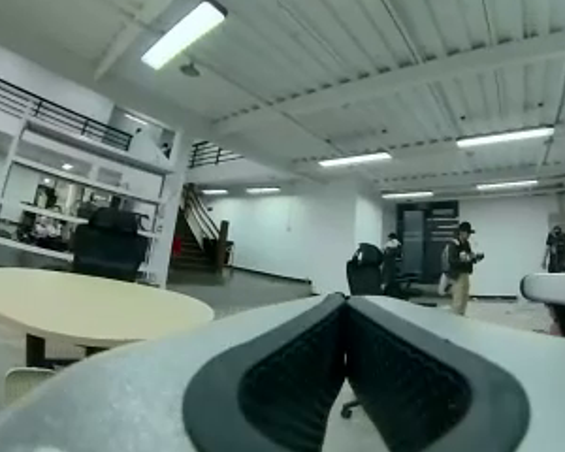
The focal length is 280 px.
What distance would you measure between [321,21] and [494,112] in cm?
253.3

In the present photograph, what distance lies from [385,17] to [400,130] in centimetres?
225.7

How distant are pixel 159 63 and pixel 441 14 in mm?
2506

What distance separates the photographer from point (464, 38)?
5.756 ft

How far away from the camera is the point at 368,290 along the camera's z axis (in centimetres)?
195.6

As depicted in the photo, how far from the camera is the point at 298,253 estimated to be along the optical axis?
19.740 feet

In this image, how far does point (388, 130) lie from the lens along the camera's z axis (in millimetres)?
3857

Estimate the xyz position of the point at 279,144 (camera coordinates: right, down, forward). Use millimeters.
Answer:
(-77, -1469, 5036)

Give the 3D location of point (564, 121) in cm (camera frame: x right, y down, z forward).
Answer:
(384.4, -125.2, 257.3)

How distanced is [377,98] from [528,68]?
1731 millimetres

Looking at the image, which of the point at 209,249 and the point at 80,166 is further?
the point at 80,166

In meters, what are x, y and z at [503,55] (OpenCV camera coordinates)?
(1.863, -1.389, 1.667)

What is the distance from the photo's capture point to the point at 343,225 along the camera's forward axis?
5558 mm

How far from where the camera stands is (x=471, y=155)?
4.110 meters

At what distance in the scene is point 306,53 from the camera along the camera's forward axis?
2423mm

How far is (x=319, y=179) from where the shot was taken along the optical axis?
5.644 metres

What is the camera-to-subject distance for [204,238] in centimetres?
649.4

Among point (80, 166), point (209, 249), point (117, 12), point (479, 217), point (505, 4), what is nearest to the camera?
point (505, 4)

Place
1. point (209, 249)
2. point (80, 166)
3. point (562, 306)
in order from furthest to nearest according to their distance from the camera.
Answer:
point (80, 166) → point (209, 249) → point (562, 306)

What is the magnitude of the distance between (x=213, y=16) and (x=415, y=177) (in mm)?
5168

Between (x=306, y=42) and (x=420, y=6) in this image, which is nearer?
(x=420, y=6)

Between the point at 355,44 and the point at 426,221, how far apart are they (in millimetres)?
4624
